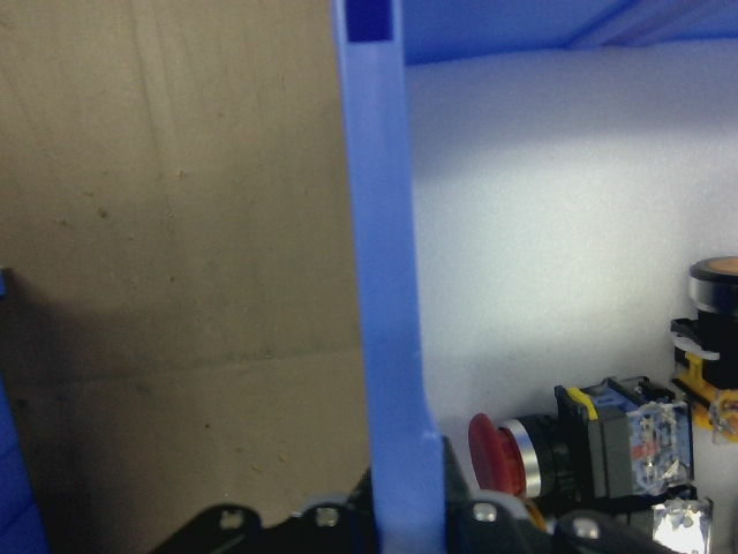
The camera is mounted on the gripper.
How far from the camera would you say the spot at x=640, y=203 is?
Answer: 24.2 cm.
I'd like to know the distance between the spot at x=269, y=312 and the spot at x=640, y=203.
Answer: 17.7 cm.
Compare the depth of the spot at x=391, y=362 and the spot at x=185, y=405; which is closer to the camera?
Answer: The spot at x=391, y=362.
